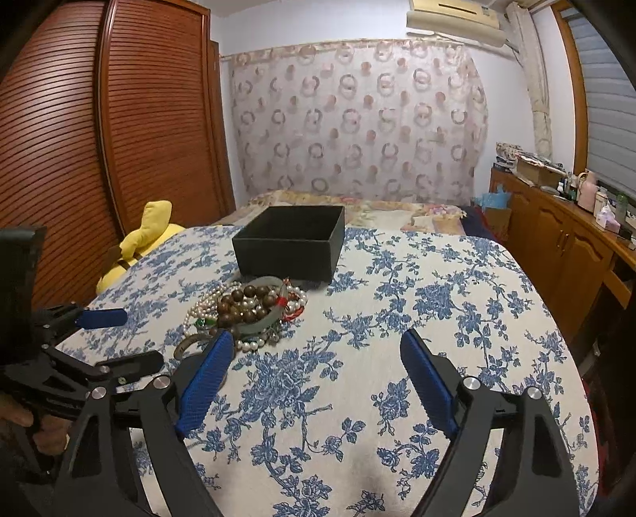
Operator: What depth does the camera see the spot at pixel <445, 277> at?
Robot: Roughly 290 mm.
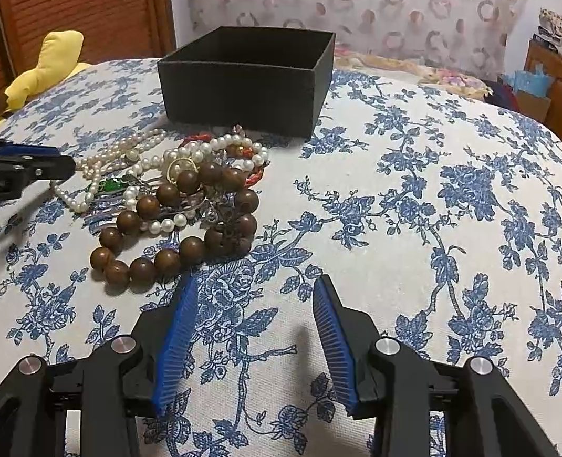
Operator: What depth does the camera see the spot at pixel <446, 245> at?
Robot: Roughly 170 mm.
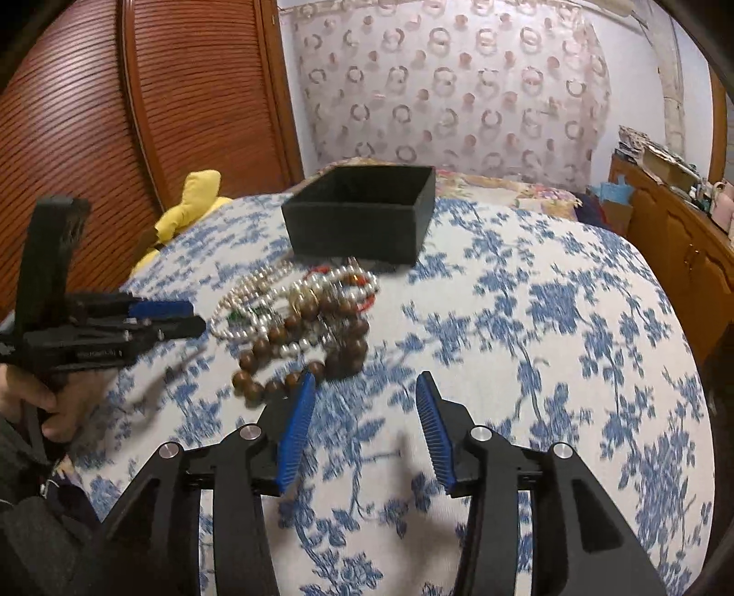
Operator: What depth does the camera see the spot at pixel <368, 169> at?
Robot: Roughly 315 mm.
